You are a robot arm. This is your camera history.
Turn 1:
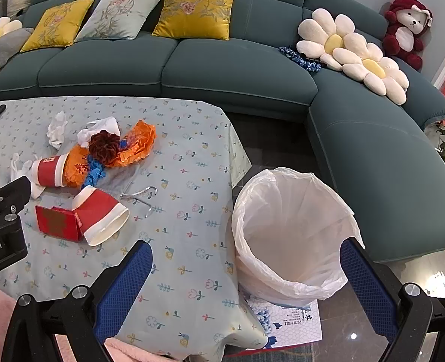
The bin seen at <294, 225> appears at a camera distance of 54.4 cm.
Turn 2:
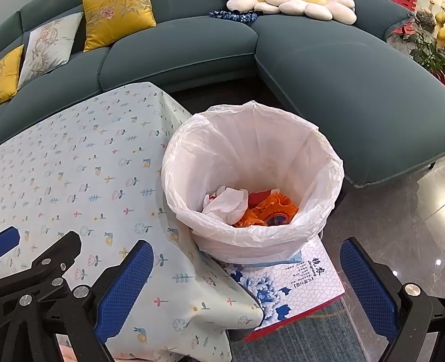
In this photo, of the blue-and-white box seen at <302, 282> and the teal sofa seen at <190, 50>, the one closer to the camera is the blue-and-white box.
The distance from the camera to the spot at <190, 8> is 106.6 cm.
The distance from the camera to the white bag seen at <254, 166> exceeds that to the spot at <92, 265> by 21.7 cm.
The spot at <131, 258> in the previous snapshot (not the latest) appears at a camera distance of 9.6 cm.
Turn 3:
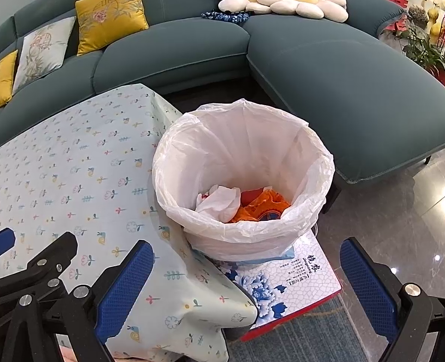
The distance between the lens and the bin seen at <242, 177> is 50.2 cm.
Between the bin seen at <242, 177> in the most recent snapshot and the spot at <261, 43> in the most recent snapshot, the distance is 62.6 cm.
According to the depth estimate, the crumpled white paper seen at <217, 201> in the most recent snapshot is 43.4 cm from the camera.
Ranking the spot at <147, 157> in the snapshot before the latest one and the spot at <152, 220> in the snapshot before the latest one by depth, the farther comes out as the spot at <147, 157> in the snapshot before the latest one.
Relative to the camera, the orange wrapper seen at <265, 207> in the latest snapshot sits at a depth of 43.1 cm.
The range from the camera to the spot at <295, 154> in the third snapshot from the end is 120.0 cm.
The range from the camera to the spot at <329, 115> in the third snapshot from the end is 83.0 cm.
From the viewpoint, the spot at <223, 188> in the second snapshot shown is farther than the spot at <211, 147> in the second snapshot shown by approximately 7.8 cm.
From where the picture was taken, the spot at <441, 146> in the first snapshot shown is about 108.6 cm away.
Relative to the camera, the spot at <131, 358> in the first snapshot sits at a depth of 23.5 cm.
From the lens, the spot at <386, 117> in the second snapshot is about 45.5 cm away.
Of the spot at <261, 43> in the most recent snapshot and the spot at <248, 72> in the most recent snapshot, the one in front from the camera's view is the spot at <261, 43> in the most recent snapshot.
